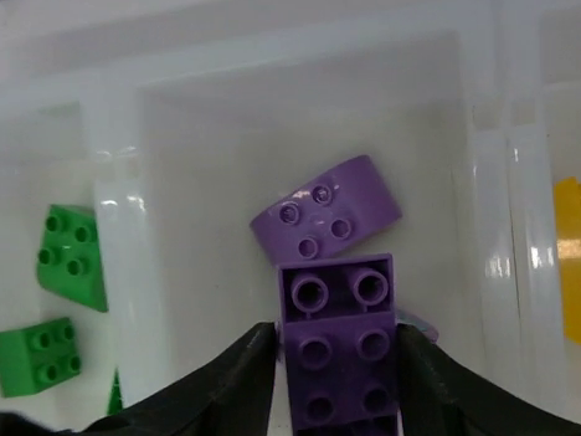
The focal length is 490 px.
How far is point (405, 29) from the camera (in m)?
0.138
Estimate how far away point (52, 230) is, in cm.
22.5
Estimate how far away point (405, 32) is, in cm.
13.8
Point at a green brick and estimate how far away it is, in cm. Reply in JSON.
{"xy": [68, 256], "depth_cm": 22.8}
